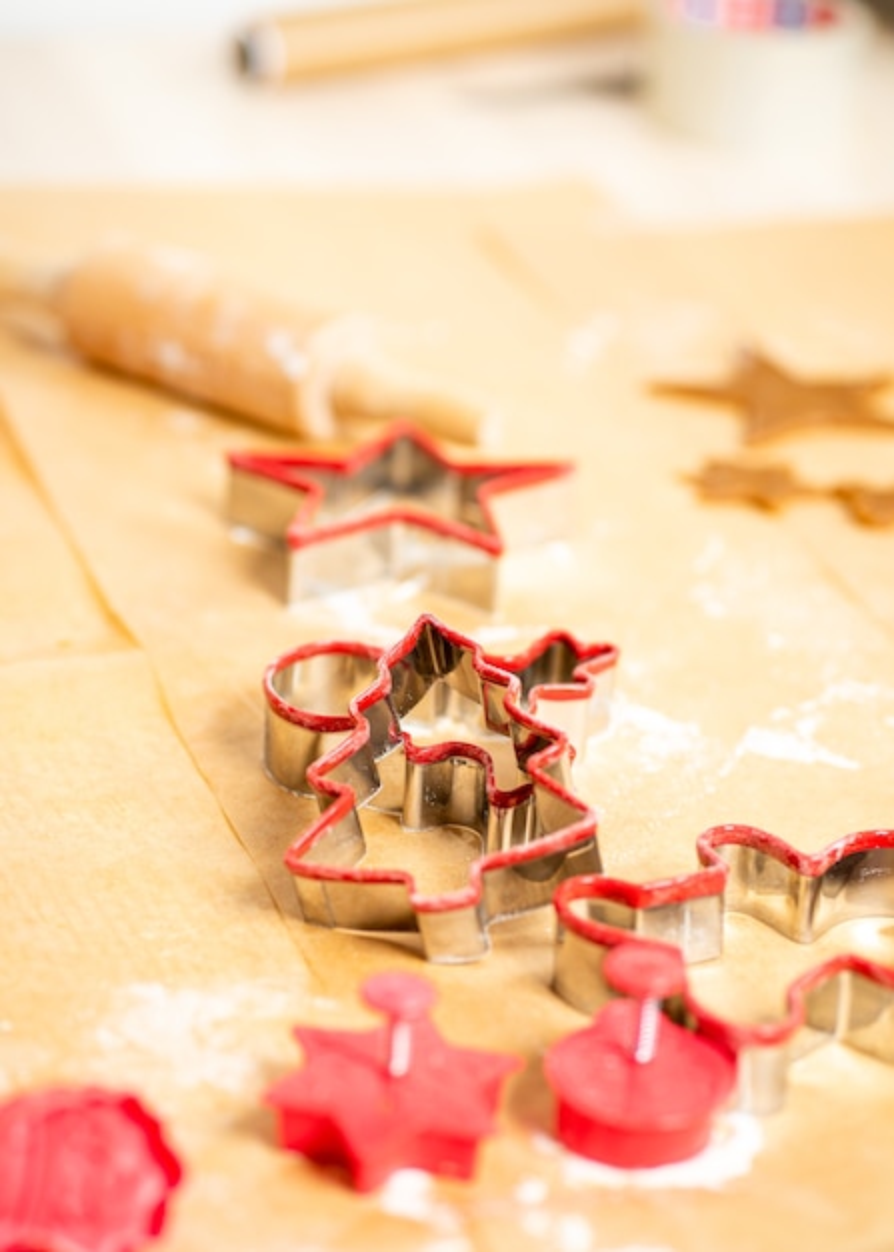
Is the width of the small red cookie cutter located at [391, 1093] above 10 cm? (Y/N)
Answer:
N
Range to the small red cookie cutter located at [391, 1093]? Give it in centimetres.
Answer:
Roughly 56.6 cm
